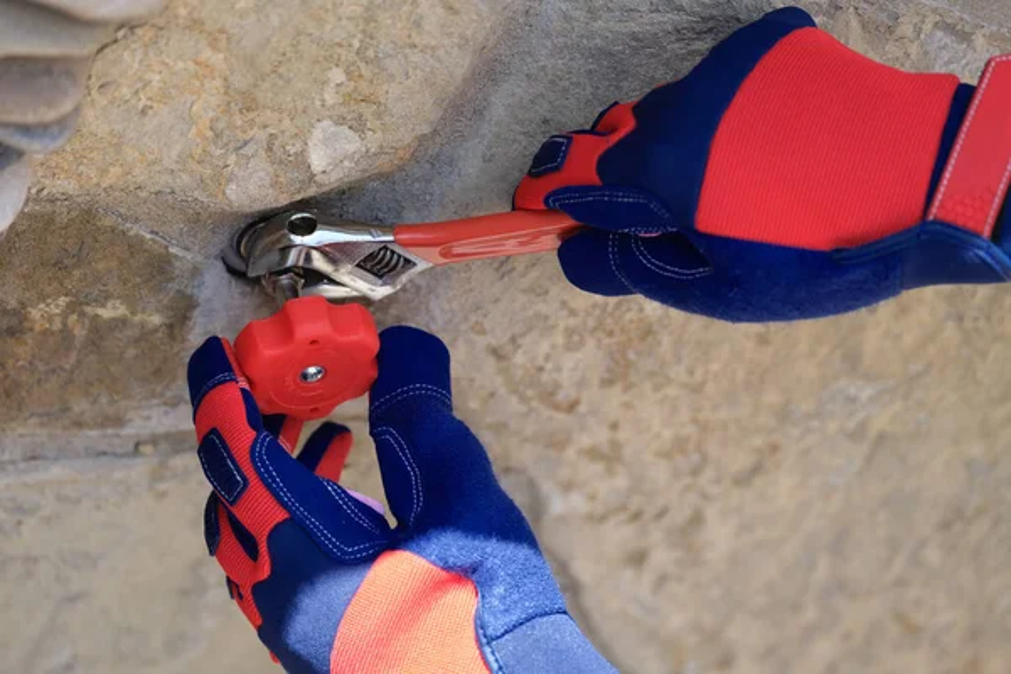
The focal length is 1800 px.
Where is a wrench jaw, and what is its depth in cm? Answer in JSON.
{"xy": [322, 258], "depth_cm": 76.7}
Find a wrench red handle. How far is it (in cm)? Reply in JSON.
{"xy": [486, 236], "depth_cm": 76.7}
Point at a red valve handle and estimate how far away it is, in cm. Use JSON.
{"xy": [309, 358], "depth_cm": 74.9}
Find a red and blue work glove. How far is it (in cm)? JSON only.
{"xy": [354, 551], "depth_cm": 70.4}
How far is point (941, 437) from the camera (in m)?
0.965
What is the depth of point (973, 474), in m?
0.981
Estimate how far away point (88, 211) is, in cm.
74.8
